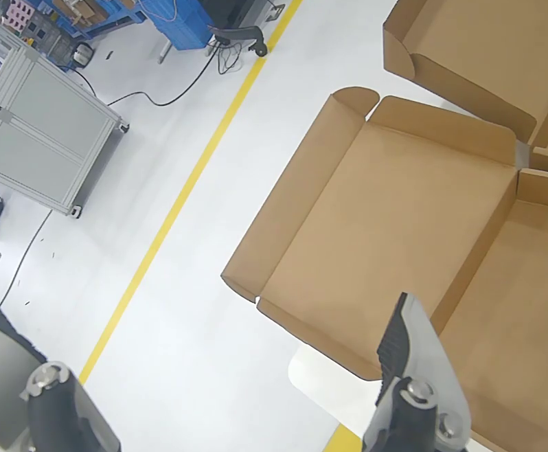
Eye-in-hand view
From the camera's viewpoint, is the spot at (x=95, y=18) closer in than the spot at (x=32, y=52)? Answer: No
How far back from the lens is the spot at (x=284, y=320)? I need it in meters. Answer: Depth: 0.42 m.
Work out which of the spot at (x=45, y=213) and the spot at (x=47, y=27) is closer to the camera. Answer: the spot at (x=45, y=213)
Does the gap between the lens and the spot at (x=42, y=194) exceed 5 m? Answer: No
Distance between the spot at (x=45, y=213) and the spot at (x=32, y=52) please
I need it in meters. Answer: About 1.44 m.
